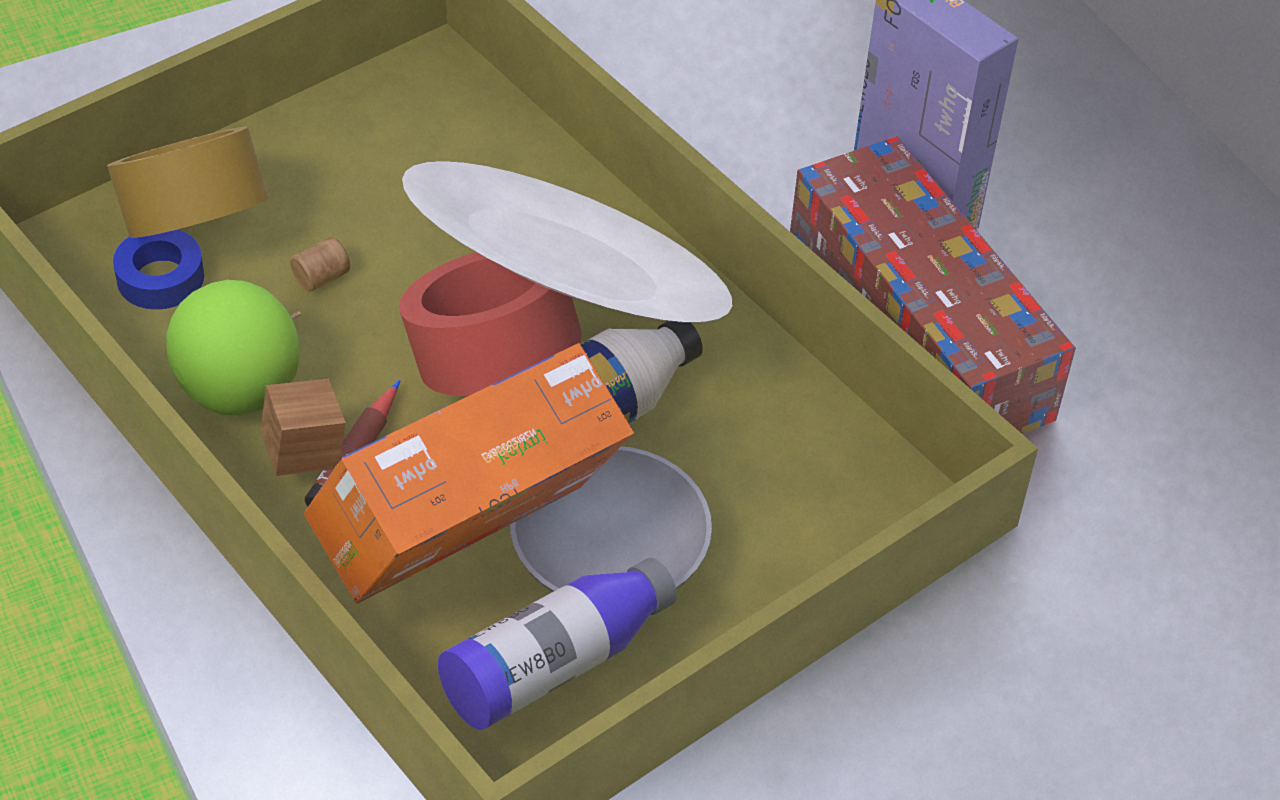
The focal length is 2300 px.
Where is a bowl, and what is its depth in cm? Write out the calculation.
Position in the image: (618, 523)
Opposite edges: (547, 588), (695, 485)
Apparent size = sqrt((695 - 547)**2 + (588 - 485)**2) = 180 px
Actual size ~ 11.0 cm
Depth = focal length * actual size / apparent size = 2300 * 11.0 / 180 = 140.6 cm
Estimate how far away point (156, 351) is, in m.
1.47
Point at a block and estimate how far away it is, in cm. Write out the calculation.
Position in the image: (302, 427)
Opposite edges: (298, 382), (308, 471)
Apparent size = sqrt((308 - 298)**2 + (471 - 382)**2) = 90 px
Actual size ~ 5.4 cm
Depth = focal length * actual size / apparent size = 2300 * 5.4 / 90 = 138.0 cm
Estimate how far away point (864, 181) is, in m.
1.50
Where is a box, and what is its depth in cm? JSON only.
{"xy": [938, 91], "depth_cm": 148.1}
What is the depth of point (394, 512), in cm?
122.3
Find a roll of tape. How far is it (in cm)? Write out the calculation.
Position in the image: (159, 285)
Opposite edges: (116, 278), (202, 263)
Apparent size = sqrt((202 - 116)**2 + (278 - 263)**2) = 87 px
Actual size ~ 5.6 cm
Depth = focal length * actual size / apparent size = 2300 * 5.6 / 87 = 148.0 cm
